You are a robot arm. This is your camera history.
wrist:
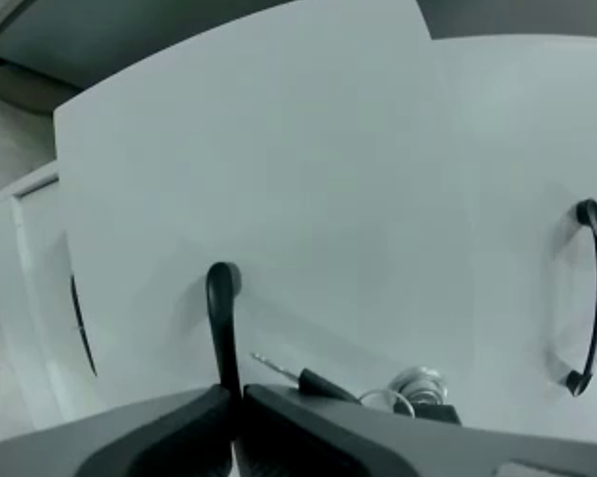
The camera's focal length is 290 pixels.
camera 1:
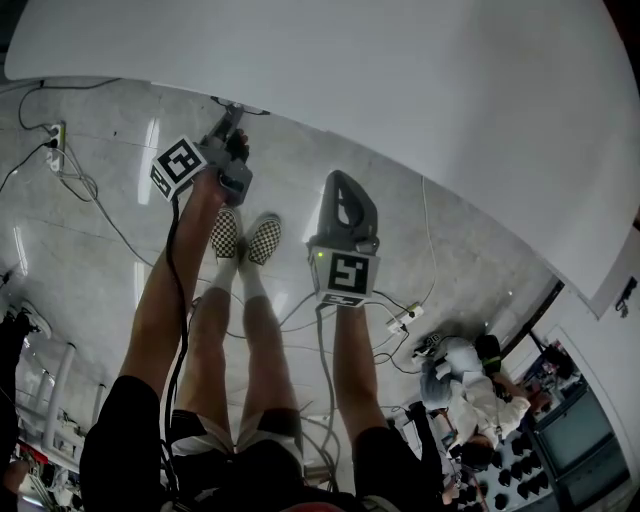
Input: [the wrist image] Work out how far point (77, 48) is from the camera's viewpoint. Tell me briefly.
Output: The image puts point (77, 48) at a depth of 30.0 cm.
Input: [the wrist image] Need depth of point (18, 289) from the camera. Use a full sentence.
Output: Seen from the camera, point (18, 289) lies at a depth of 23.0 cm.
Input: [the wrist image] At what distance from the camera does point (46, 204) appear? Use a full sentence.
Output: Seen from the camera, point (46, 204) lies at a depth of 22.9 cm.
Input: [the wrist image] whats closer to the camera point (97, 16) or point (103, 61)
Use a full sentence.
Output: In the comparison between point (97, 16) and point (103, 61), the closer to the camera is point (97, 16).
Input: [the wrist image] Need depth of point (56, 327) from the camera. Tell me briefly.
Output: Looking through the camera, point (56, 327) is about 23.1 cm away.
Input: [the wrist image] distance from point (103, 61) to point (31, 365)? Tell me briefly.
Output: As the crow flies, point (103, 61) to point (31, 365) is 47.2 cm.
